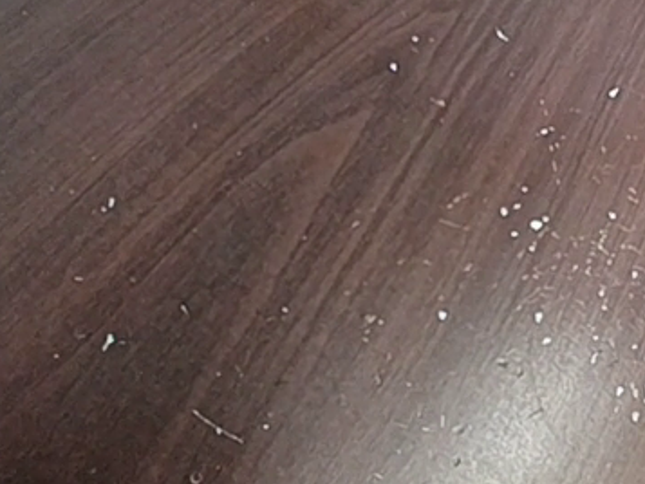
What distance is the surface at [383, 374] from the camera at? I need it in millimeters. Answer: 204 mm.
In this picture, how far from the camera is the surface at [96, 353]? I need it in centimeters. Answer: 18.5 cm.
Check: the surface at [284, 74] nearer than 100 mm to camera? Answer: No.
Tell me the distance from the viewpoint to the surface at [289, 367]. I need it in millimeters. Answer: 198 mm.
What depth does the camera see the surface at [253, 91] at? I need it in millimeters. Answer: 232 mm.
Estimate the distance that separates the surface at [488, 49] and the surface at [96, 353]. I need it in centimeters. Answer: 21.5 cm.
